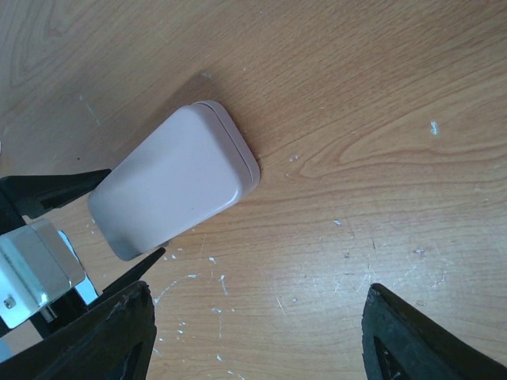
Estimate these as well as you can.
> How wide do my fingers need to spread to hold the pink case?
about 67 millimeters
